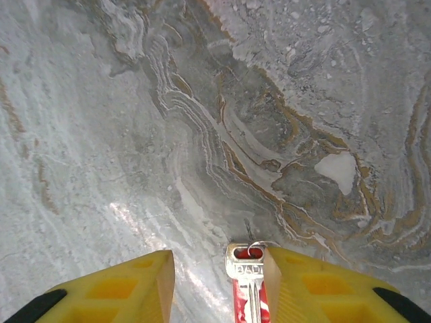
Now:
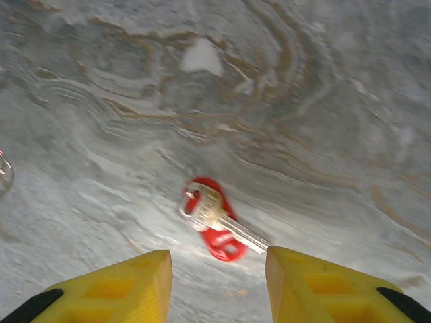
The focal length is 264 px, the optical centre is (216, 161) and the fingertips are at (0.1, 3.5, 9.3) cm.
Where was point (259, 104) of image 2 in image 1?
[363, 240]
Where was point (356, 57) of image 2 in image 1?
out of view
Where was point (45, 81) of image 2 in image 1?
[176, 91]
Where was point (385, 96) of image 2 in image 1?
out of view
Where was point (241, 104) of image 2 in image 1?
[347, 231]
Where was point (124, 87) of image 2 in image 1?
[251, 147]
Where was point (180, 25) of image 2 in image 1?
[337, 128]
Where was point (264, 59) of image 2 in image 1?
[393, 207]
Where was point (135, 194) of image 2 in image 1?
[200, 243]
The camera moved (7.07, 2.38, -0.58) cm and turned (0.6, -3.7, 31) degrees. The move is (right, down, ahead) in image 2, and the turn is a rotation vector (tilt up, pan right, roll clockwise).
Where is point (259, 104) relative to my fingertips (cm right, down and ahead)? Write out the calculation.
Same point in image 1: (363, 240)
Lens distortion: small
Corrected for the turn = (363, 240) rotated by (-0.6, 3.7, -31) degrees = (407, 151)
Disparity in x = 407 − 259 = 148 px
Pixels from centre = 407 − 216 = 191 px
Depth = (focal length × move right − pixels from centre × move ahead) / disparity = (264 × 7.07 − 191 × (-0.58)) / 148 = (1866.48 − (-110.78)) / 148 = 1977.26 / 148 = 13.4 cm
Right of the camera = (x − centre x) × depth / focal length = (259 − 216) × 13.4 / 264 = 2.2 cm
Down from the camera = (y − centre y) × depth / focal length = (104 − 161) × 13.4 / 264 = -2.9 cm
From the fingertips = (right, down, depth) − fingertips = (2.2, -2.9, 13.4) − (0.1, 3.5, 9.3) = (2.1, -6.4, 4.1) cm
Between the fingers? no
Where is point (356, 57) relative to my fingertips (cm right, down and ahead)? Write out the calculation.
Same point in image 1: out of view, so can't triangulate
Estimated depth ≈ 12.1 cm
Right of the camera = (x − centre x) × depth / focal length = (356 − 216) × 12.1 / 264 = 6.4 cm
Down from the camera = (y − centre y) × depth / focal length = (57 − 161) × 12.1 / 264 = -4.8 cm
From the fingertips = (right, down, depth) − fingertips = (6.4, -4.8, 12.1) − (0.1, 3.5, 9.3) = (6.3, -8.3, 2.8) cm
Between the fingers? no
